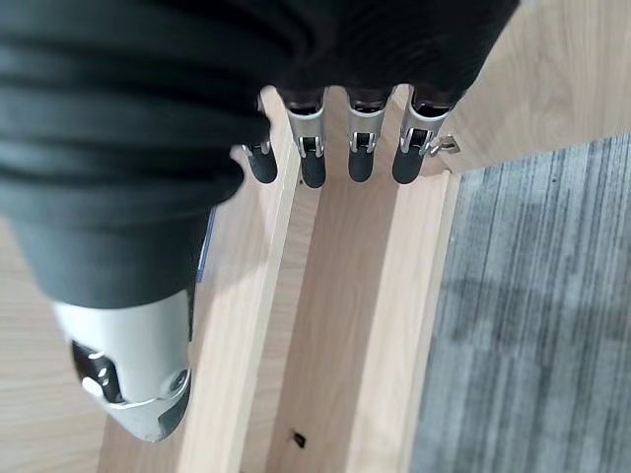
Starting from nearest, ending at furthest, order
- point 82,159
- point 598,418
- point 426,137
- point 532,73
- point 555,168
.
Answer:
point 82,159
point 426,137
point 532,73
point 598,418
point 555,168

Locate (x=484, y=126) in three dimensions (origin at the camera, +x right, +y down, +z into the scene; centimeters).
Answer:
(27.9, -19.1, 47.4)

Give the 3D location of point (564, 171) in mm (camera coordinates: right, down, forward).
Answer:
(462, -141, 544)

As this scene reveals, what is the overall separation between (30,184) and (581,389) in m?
0.69

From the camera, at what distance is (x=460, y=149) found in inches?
21.19

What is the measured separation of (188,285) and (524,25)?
16.61 inches

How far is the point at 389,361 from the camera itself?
629 mm

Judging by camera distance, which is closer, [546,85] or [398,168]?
[398,168]

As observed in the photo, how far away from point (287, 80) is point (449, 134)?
1.679 ft

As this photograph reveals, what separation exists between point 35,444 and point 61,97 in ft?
2.14

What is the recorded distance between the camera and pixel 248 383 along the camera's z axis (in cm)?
34.4

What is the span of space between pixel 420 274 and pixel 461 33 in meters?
0.60

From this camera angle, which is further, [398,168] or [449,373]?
[449,373]

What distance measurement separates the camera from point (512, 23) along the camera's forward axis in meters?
0.31

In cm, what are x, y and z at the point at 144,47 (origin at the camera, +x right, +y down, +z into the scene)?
(-2.1, -2.7, 4.1)

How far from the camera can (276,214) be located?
356 millimetres

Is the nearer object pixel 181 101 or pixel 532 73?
pixel 181 101

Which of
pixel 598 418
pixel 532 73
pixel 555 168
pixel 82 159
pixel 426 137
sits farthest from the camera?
pixel 555 168

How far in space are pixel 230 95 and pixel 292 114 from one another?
8.5cm

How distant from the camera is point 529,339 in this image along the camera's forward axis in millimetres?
538

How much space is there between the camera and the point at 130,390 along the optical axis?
0.216 feet

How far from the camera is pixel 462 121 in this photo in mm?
466

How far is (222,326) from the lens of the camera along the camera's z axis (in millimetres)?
382
